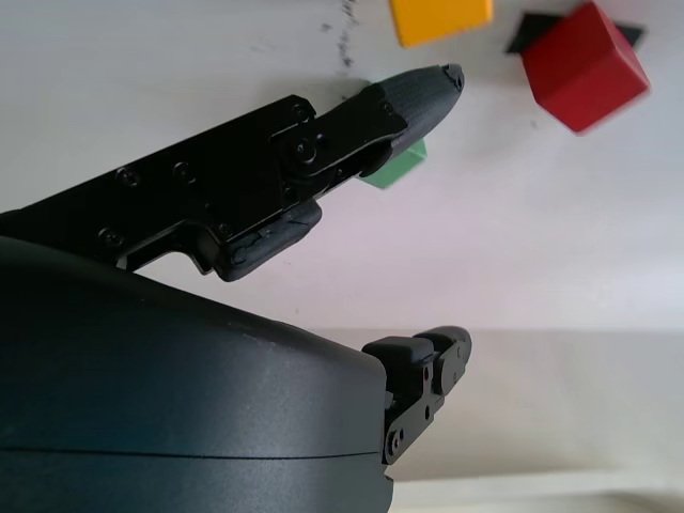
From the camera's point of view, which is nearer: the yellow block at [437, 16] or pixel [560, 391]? The yellow block at [437, 16]
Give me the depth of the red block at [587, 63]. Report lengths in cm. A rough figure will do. 23 centimeters
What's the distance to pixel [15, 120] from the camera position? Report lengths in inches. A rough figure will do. 12 inches
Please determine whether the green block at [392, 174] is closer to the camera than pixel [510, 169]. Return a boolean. True
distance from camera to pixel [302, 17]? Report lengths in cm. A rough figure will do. 25 centimeters
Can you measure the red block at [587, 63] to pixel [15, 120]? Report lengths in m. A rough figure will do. 0.38 meters
